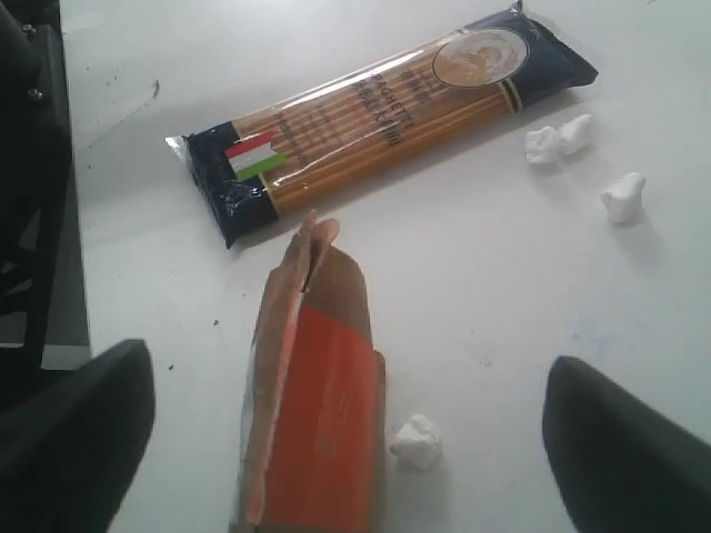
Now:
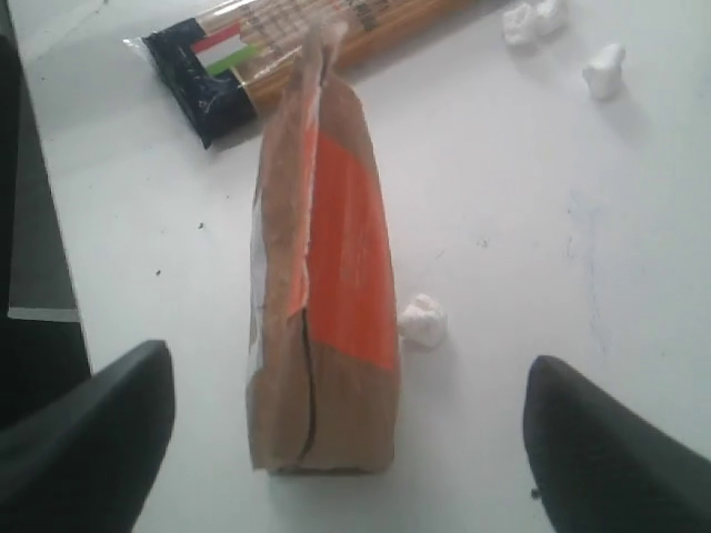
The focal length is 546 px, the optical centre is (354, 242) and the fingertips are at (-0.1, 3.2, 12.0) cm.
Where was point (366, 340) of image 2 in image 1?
[337, 508]
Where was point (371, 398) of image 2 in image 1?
out of view
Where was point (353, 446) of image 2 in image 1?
out of view
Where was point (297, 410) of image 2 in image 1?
out of view
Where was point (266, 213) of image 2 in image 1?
[259, 363]
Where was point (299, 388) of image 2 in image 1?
out of view
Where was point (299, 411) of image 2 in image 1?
out of view
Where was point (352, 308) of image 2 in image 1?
[325, 480]
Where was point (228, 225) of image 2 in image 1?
[240, 326]
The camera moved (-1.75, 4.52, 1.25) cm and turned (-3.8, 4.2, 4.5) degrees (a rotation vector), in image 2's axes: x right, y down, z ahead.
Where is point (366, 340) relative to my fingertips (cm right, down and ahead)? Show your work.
Same point in image 1: (337, 508)
Lens distortion: small
Without the rotation = (337, 508) rotated by (3.8, -4.2, -4.5) degrees = (317, 467)
Parallax in y = 467 - 340 = 127 px
Pixels from centre = 467 - 242 = 225 px
Depth = (focal length * move down - pixels from centre * move ahead) / parallax = (546 * 4.52 - 225 * 1.25) / 127 = (2467.92 - 281.25) / 127 = 2186.67 / 127 = 17.2 cm
Right of the camera = (x - centre x) * depth / focal length = (366 - 354) * 17.2 / 546 = 0.4 cm
Down from the camera = (y - centre y) * depth / focal length = (340 - 242) * 17.2 / 546 = 3.1 cm
Offset = (right, down, depth) - fingertips = (0.4, 3.1, 17.2) - (-0.1, 3.2, 12.0) = (0.5, -0.1, 5.2) cm
Is that point where the fingertips would close? no
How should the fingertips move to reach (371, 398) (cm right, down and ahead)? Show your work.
Same point in image 1: out of view, so can't triangulate
Estimated depth ~ 18.6 cm
Right of the camera = (x - centre x) * depth / focal length = (371 - 354) * 18.6 / 546 = 0.6 cm
Down from the camera = (y - centre y) * depth / focal length = (398 - 242) * 18.6 / 546 = 5.3 cm
Offset = (right, down, depth) - fingertips = (0.6, 5.3, 18.6) - (-0.1, 3.2, 12.0) = (0.7, 2.1, 6.6) cm
Is that point where the fingertips would close? no
